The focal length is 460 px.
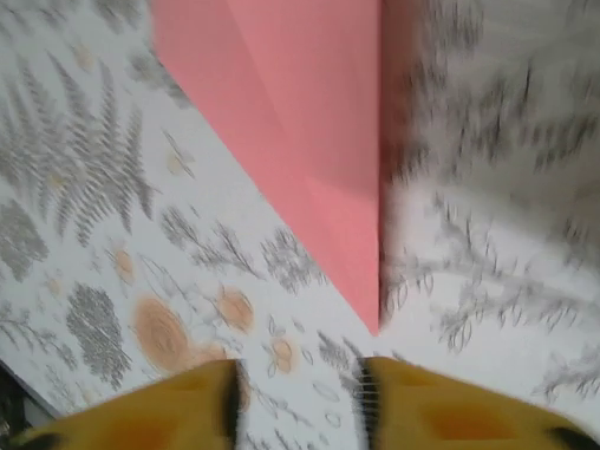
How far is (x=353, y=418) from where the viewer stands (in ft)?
0.570

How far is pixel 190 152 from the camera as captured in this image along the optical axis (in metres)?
0.186

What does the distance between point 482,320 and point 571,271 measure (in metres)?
0.029

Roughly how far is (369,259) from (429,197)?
0.026m

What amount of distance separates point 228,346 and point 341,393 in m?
0.056

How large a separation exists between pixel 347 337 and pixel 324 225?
43 millimetres

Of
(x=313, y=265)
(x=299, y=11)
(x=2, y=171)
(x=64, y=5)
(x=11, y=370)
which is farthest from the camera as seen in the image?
(x=11, y=370)

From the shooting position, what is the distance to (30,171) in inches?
10.32

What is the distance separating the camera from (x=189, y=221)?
7.73 inches

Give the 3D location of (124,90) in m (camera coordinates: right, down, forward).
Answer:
(-0.077, -0.059, 0.199)

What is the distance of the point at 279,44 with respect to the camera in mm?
134

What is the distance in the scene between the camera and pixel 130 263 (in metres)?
0.228

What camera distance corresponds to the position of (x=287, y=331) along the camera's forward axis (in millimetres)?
180

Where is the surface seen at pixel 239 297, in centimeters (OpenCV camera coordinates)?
(-2.5, 2.9, 19.1)

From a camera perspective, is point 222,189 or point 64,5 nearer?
point 222,189

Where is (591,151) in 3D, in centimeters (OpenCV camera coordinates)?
(7.0, -1.8, 11.0)

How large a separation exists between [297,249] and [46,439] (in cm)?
11.2

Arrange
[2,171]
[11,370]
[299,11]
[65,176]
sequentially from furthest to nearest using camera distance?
[11,370], [2,171], [65,176], [299,11]

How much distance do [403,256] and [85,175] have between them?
169 mm

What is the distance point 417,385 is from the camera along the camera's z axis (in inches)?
3.04

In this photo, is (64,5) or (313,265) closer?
(313,265)

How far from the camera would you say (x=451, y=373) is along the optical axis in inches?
5.74

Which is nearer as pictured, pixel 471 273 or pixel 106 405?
pixel 106 405
